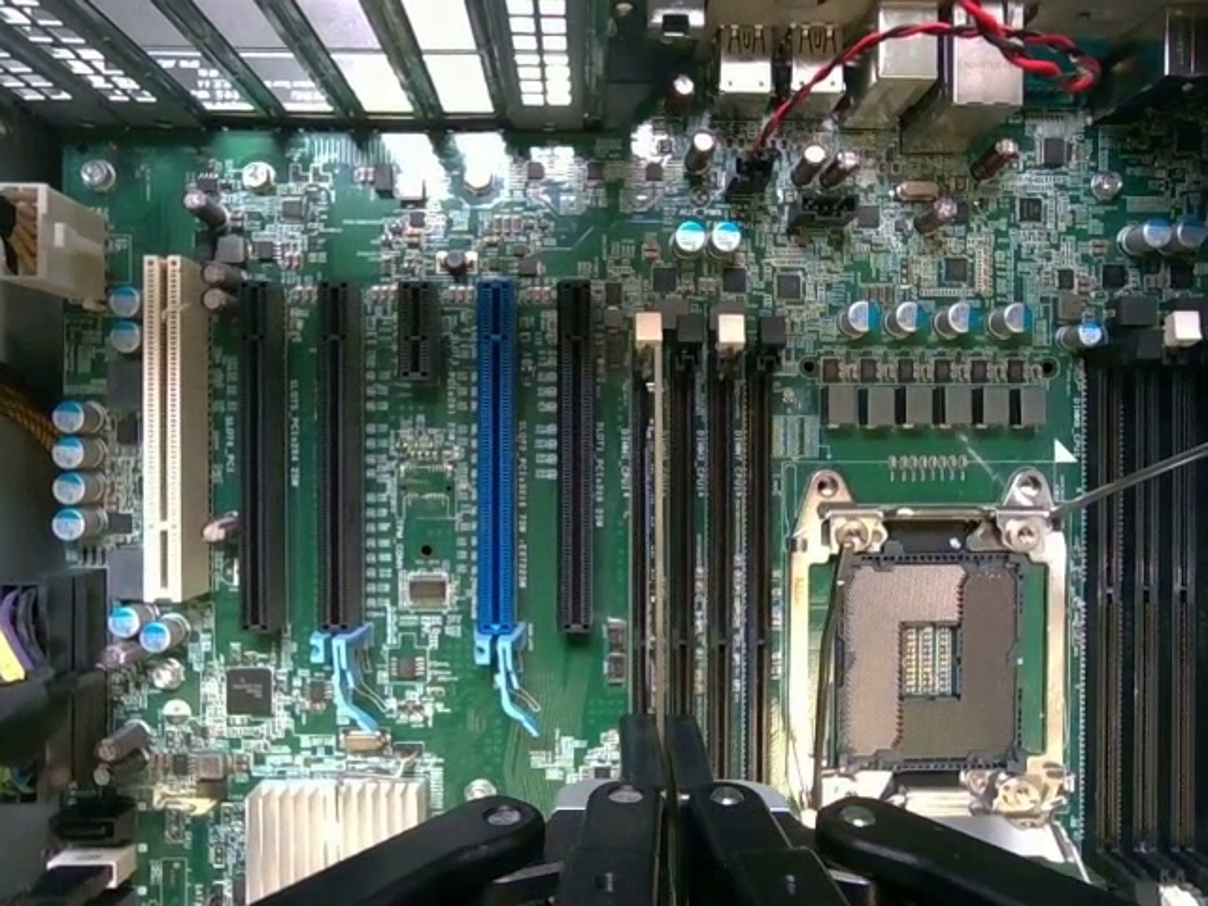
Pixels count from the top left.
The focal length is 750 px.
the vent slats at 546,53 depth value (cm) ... 16.2
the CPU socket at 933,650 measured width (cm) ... 4.8
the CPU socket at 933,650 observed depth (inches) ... 7.9
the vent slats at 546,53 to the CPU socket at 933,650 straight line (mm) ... 179
